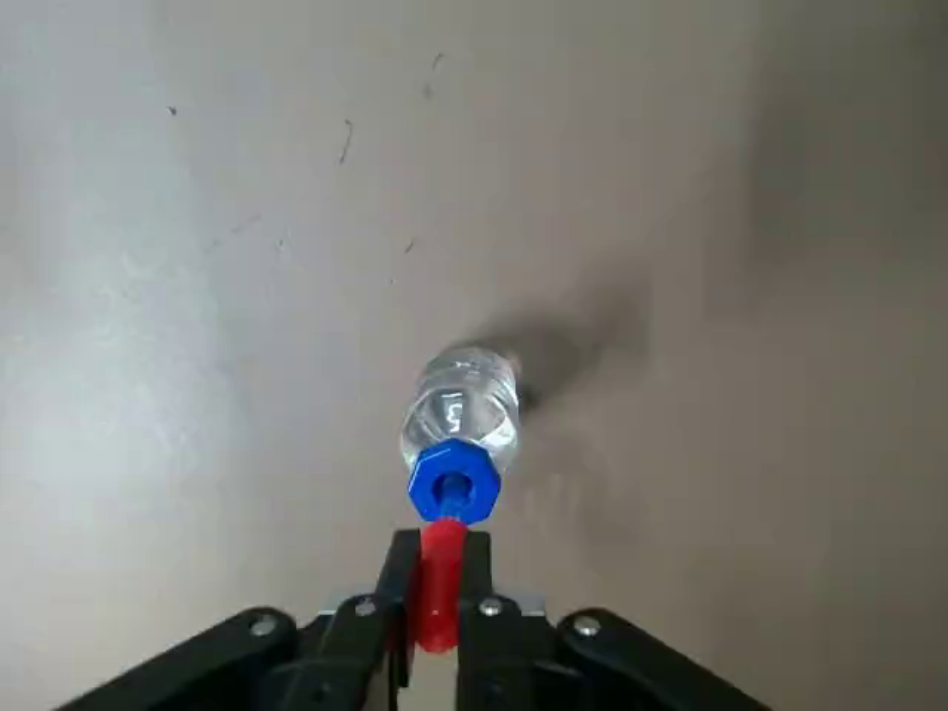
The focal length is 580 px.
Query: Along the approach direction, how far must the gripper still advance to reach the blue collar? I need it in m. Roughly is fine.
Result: Still 0.07 m.
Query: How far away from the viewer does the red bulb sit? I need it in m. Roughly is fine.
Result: Somewhere near 0.13 m.
